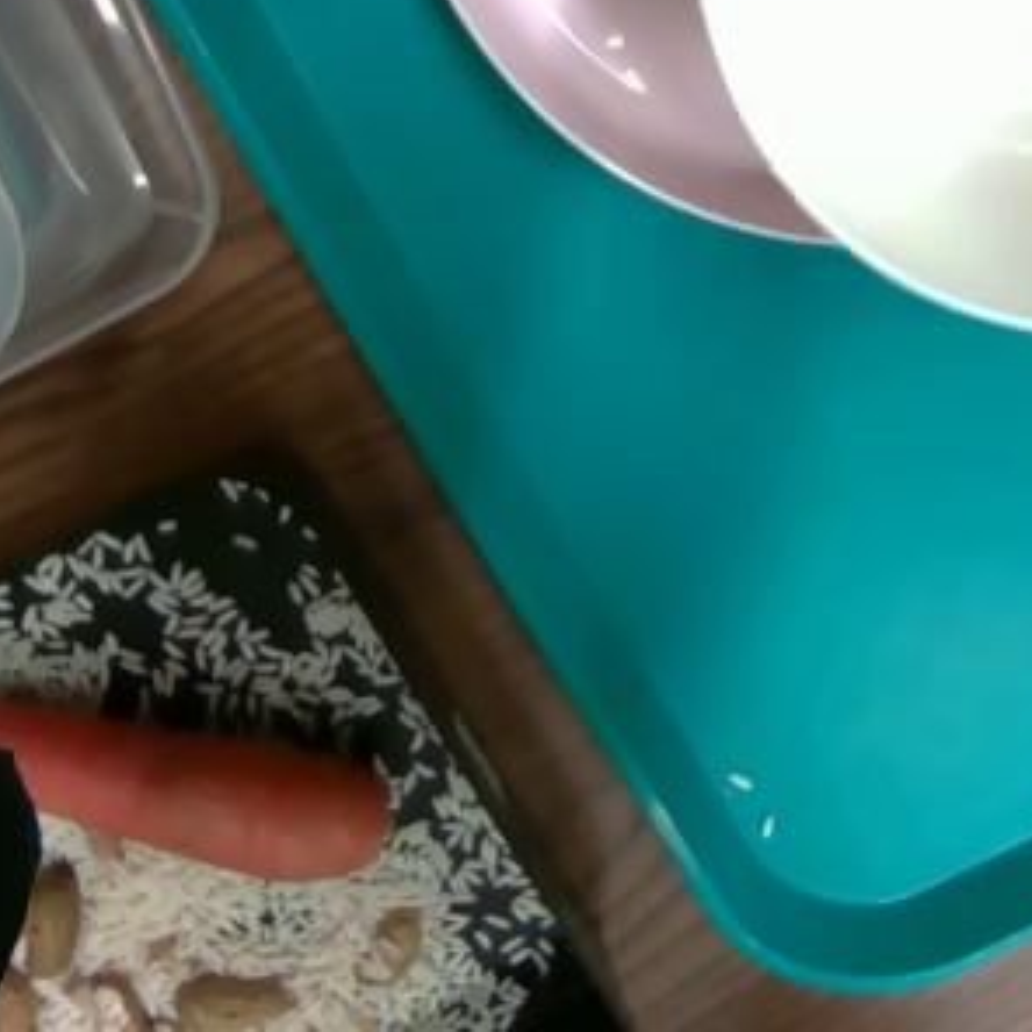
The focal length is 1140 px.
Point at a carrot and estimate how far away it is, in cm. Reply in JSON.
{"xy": [120, 775], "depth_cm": 24.5}
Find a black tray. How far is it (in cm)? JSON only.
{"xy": [329, 646], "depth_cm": 26.4}
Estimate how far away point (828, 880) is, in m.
0.286
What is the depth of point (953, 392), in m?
0.255
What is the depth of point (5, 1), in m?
0.222
